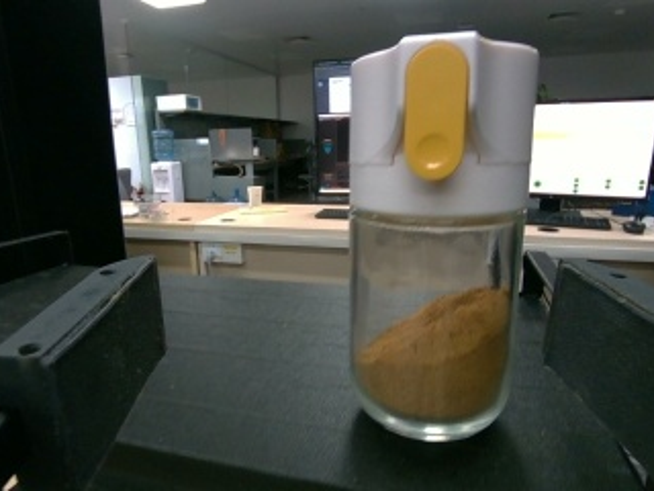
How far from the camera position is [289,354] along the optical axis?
0.713ft

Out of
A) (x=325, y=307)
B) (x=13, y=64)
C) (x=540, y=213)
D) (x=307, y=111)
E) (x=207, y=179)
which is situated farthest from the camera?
(x=307, y=111)

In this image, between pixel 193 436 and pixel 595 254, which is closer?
pixel 193 436

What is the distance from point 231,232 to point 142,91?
3818 millimetres

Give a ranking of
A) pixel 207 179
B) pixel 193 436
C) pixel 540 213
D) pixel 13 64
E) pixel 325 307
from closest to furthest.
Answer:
pixel 193 436 → pixel 325 307 → pixel 13 64 → pixel 540 213 → pixel 207 179

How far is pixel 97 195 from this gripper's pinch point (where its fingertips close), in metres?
1.28

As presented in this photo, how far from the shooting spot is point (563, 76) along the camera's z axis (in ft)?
18.09

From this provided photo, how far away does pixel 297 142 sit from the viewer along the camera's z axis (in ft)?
20.37

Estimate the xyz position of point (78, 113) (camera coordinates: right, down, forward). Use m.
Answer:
(-0.666, -0.354, 1.164)

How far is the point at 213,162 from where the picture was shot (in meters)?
4.59

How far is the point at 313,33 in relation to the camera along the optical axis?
4.93m

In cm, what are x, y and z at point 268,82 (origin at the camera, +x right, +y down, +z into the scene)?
(-80.3, -223.6, 608.5)

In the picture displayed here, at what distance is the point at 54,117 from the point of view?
1.17m

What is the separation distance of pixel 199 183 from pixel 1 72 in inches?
136.76

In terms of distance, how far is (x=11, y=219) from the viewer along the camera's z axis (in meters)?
1.20

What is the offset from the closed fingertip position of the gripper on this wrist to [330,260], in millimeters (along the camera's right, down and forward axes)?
(4, 44, 1355)

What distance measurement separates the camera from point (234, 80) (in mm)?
5926

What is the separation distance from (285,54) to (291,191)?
175.2 centimetres

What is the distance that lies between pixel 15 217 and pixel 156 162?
360.4 cm

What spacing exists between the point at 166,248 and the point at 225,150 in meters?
3.15

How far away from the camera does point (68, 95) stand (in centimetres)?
115.6

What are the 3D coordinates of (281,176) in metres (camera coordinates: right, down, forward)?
(-0.625, -0.927, 6.018)

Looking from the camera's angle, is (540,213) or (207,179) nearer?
(540,213)

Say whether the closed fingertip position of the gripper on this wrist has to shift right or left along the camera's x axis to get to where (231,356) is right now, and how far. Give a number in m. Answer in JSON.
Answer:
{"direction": "left", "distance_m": 0.052}

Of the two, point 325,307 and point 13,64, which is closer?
point 325,307

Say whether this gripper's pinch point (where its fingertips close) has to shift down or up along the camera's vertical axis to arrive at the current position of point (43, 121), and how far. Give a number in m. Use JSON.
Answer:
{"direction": "up", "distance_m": 0.343}

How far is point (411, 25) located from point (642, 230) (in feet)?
13.59
